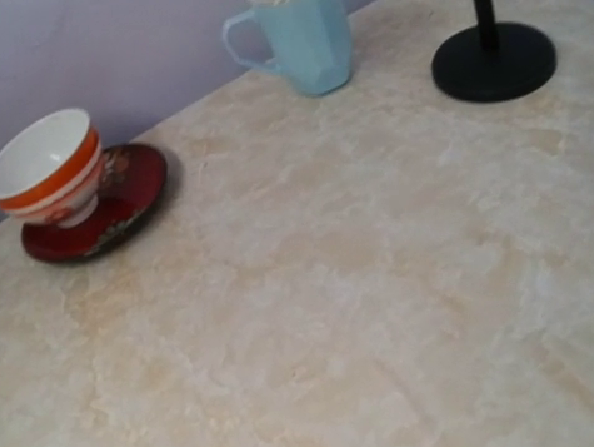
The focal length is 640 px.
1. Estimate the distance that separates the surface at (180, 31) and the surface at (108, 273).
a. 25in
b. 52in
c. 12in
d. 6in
c. 12in
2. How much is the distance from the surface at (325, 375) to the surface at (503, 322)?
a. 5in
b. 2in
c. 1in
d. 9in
a. 5in
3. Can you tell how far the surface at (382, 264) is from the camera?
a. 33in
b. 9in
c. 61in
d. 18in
d. 18in
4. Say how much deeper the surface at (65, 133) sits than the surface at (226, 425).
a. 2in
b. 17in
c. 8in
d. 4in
c. 8in
